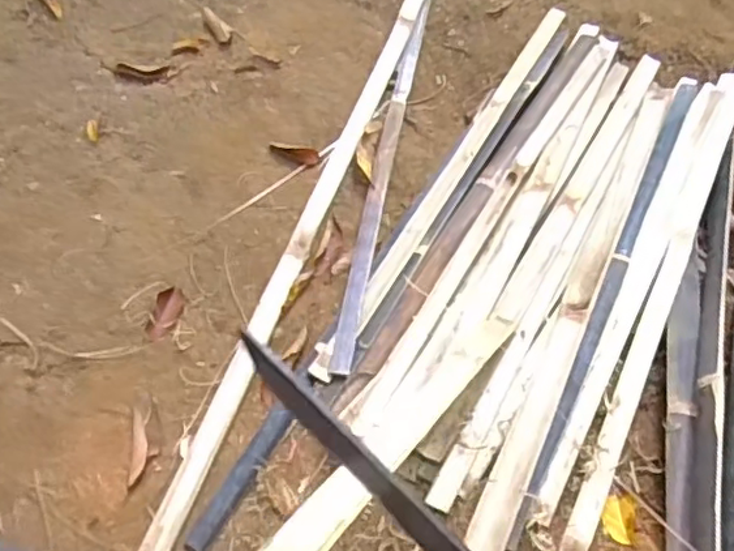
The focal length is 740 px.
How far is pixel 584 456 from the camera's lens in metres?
0.907

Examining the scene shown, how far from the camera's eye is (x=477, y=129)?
4.020ft

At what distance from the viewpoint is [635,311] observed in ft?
3.318

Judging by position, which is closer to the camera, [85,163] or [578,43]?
[85,163]

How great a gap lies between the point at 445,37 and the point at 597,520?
2.878 feet

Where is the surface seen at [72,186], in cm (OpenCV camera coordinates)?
(-43.7, -13.3, 110.6)

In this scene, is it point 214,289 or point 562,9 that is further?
point 562,9

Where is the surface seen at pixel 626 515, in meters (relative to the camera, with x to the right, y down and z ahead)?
(0.308, 0.284, 0.875)

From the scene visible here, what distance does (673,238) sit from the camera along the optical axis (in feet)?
3.549

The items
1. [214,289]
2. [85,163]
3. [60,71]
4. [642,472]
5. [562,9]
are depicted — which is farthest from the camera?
[562,9]

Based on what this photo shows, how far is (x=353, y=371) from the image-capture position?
960 mm

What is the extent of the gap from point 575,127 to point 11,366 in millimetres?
919

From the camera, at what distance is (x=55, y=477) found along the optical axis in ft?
2.928

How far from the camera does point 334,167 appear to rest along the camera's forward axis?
1146 mm

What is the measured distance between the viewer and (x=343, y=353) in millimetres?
973

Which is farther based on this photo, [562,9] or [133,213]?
[562,9]

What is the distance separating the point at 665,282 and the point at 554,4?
0.647 meters

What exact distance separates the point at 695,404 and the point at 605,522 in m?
0.188

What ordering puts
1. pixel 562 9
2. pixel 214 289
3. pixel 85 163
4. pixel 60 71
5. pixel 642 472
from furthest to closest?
pixel 562 9
pixel 60 71
pixel 85 163
pixel 214 289
pixel 642 472

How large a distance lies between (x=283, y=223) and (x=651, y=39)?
0.830 meters

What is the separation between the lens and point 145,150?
1146 mm

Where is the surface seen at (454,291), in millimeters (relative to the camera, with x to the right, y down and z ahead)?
(121, 22, 1019)

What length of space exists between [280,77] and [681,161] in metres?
0.677
